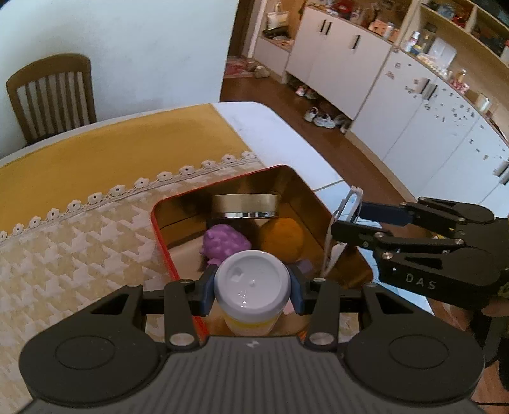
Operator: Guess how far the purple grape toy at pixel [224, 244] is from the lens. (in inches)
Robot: 9.0
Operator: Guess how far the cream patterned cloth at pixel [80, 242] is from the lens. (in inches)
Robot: 9.3
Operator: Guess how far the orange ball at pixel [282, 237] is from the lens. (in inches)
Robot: 9.6
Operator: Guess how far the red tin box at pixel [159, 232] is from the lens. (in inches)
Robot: 8.2
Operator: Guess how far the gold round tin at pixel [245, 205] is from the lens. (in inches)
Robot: 9.3
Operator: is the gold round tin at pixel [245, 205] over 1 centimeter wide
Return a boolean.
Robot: True
